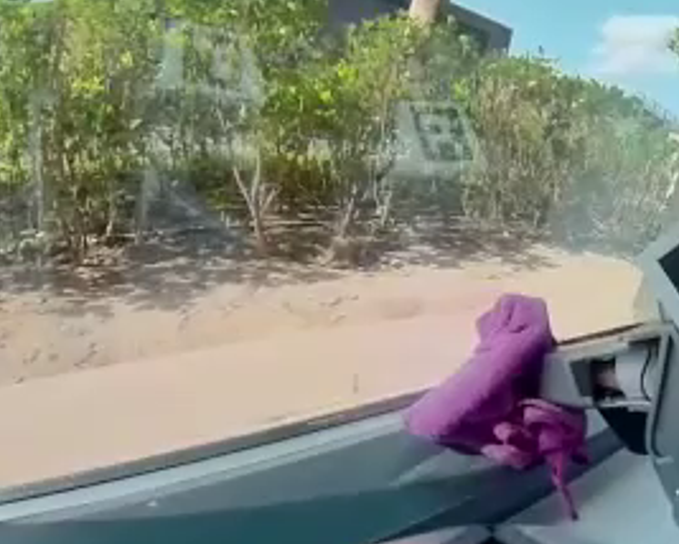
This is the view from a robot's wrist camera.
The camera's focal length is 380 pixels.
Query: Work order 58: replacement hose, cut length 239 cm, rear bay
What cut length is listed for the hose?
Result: 239 cm
Query: Which of these is closer to the viewer: pixel [570, 380] or pixel [629, 354]?
Result: Pixel [629, 354].
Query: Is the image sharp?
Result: No, it looks rather soft and blurry, with faint reflections on the glass.
Query: Pixel [530, 423] or pixel [670, 433], which one's closer?
Result: Pixel [670, 433].
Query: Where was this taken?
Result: It looks to be taken from inside a vehicle, looking out through the glass at sandy ground and bushes.
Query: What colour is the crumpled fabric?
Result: It is purple.
Query: camera distance: the cloth located at [494, 385] less than pixel [431, 308]? Yes or no?
Result: Yes.
